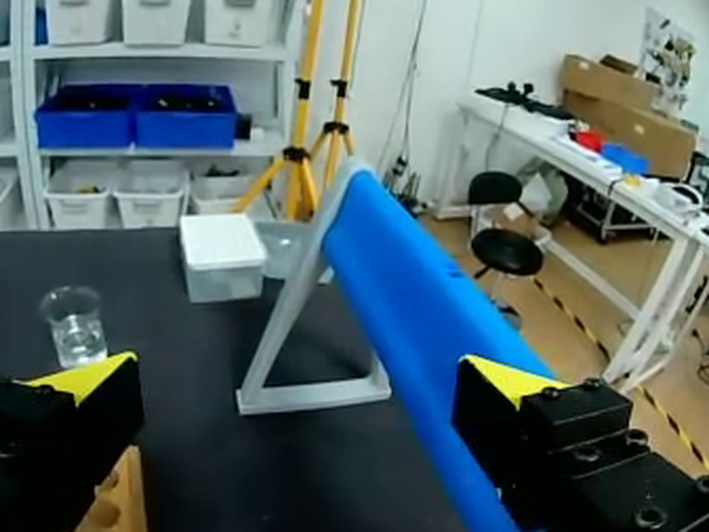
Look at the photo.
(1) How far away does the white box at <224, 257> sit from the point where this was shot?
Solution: 55.6 centimetres
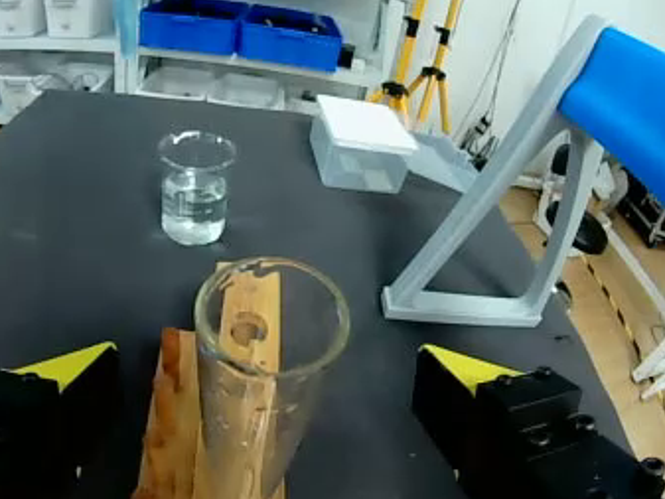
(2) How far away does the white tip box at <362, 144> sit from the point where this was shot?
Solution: 44.8 centimetres
